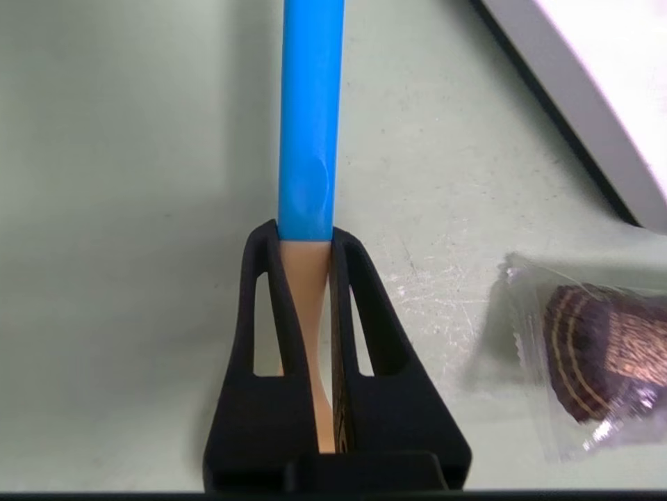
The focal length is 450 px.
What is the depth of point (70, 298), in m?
0.146
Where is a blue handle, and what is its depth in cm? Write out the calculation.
Location: (310, 204)
Opposite edges: (281, 118), (338, 121)
Size in pixels = √((338 - 281)² + (121 - 118)²) = 57 px
True size ≈ 1.7 cm
Depth = focal length · true size / size in pixels = 450 · 1.7 / 57 = 13.4 cm
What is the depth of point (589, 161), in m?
0.143
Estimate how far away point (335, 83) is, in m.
0.128
